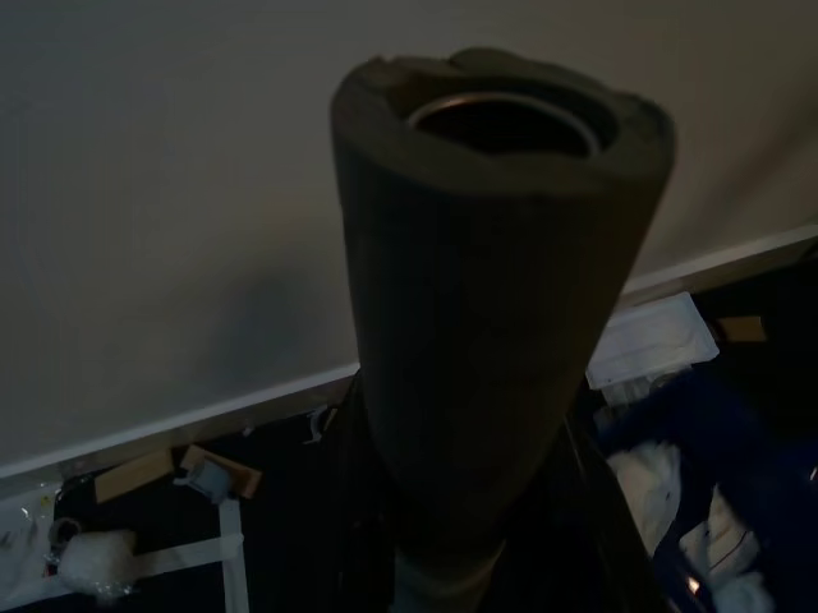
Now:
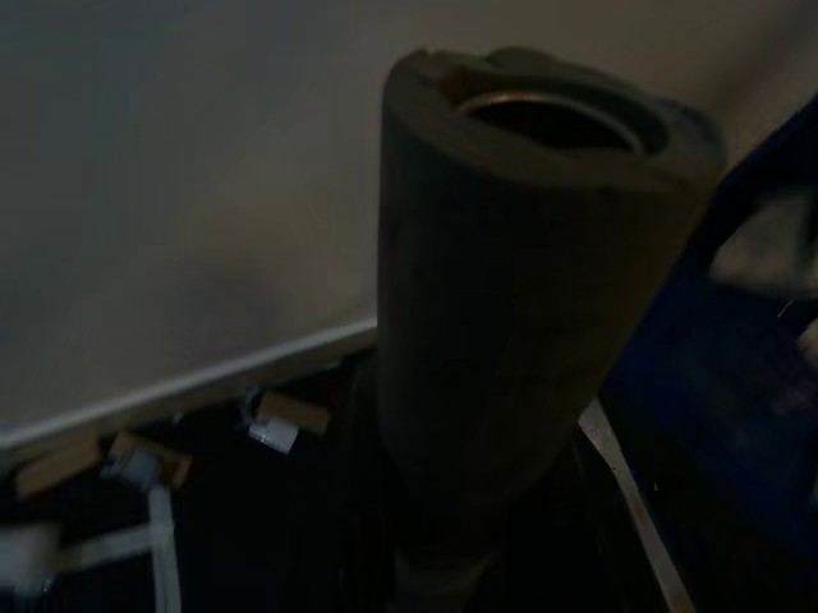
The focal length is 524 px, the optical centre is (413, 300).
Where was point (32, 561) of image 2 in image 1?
[111, 567]
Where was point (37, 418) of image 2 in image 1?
[117, 427]
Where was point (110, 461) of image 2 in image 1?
[182, 474]
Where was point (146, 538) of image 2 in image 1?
[216, 547]
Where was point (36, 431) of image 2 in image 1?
[115, 440]
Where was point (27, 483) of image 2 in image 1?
[104, 489]
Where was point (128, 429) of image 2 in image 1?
[198, 443]
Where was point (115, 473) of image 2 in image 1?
[187, 484]
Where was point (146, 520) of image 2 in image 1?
[216, 530]
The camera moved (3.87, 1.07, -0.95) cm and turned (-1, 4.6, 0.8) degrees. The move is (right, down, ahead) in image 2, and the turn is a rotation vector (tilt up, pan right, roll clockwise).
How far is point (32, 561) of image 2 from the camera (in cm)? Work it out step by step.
In image 1: (111, 567)
Lens distortion: small
Corrected for the turn = (111, 567) rotated by (1, -4.6, -0.8) degrees = (59, 574)
Parallax in x = 59 − 32 = 27 px
Pixels from centre = 59 − 413 = -354 px
Depth = (focal length × move right − pixels from centre × move ahead) / parallax = (524 × 3.87 − (-354) × (-0.95)) / 27 = (2027.88 − 336.3) / 27 = 1691.58 / 27 = 62.7 cm
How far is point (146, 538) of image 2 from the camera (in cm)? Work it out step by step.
In image 1: (216, 547)
Lens distortion: small
Corrected for the turn = (216, 547) rotated by (1, -4.6, -0.8) degrees = (172, 547)
Parallax in x = 172 − 146 = 26 px
Pixels from centre = 172 − 413 = -241 px
Depth = (focal length × move right − pixels from centre × move ahead) / parallax = (524 × 3.87 − (-241) × (-0.95)) / 26 = (2027.88 − 228.95) / 26 = 1798.93 / 26 = 69.2 cm
